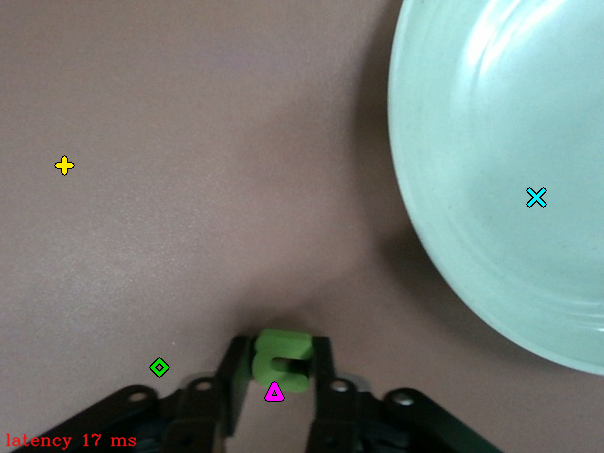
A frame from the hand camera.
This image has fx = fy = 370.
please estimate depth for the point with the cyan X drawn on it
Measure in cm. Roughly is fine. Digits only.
14
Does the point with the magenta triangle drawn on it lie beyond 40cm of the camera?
no
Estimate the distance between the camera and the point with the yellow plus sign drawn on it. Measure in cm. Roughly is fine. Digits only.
15
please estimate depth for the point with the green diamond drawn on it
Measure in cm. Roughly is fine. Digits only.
16
